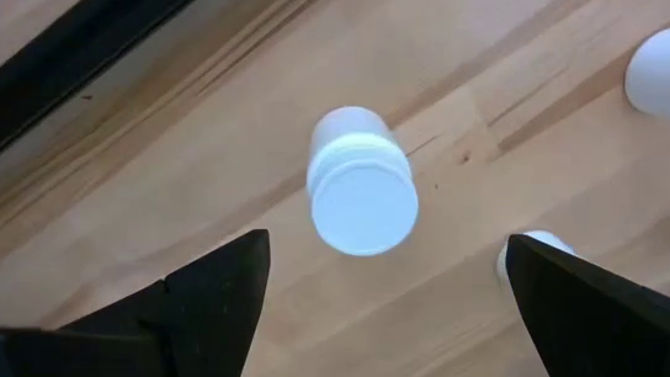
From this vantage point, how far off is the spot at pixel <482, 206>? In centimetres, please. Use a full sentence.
The distance between the lens and the spot at pixel <482, 206> is 21.0 centimetres.
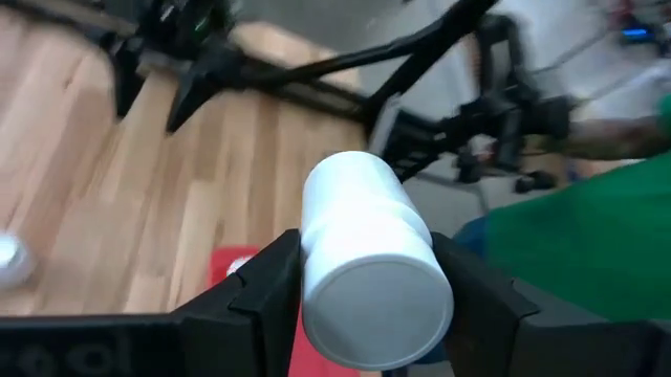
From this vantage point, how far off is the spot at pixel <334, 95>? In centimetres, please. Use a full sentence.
The distance between the lens and the spot at pixel <334, 95> is 71.9 centimetres.
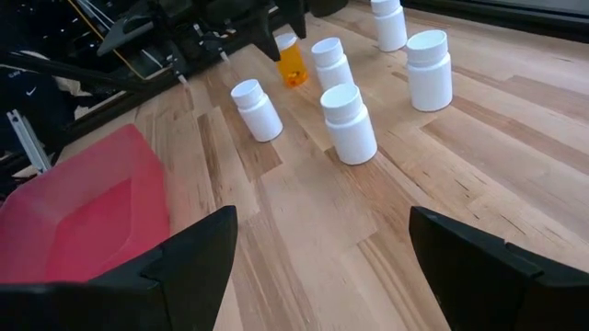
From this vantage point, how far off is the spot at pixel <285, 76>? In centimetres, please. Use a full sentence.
The distance between the lens and the spot at pixel <285, 76> is 45.3 centimetres.
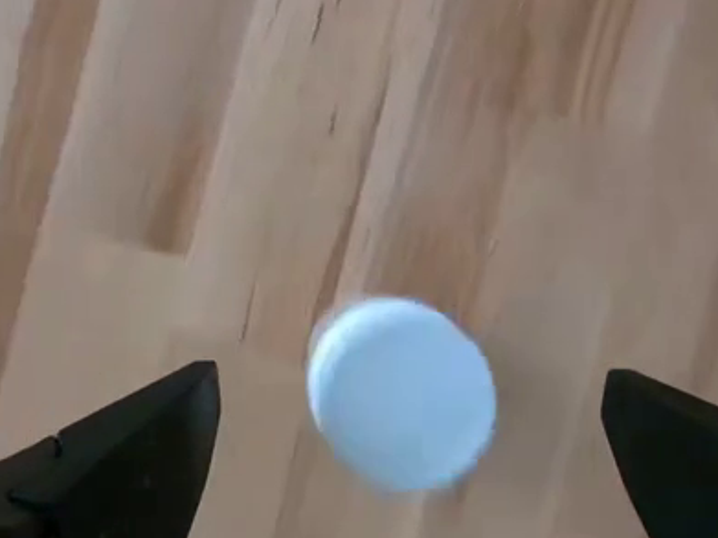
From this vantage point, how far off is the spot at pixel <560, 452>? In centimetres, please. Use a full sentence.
The distance between the lens and the spot at pixel <560, 452> is 19.1 centimetres.
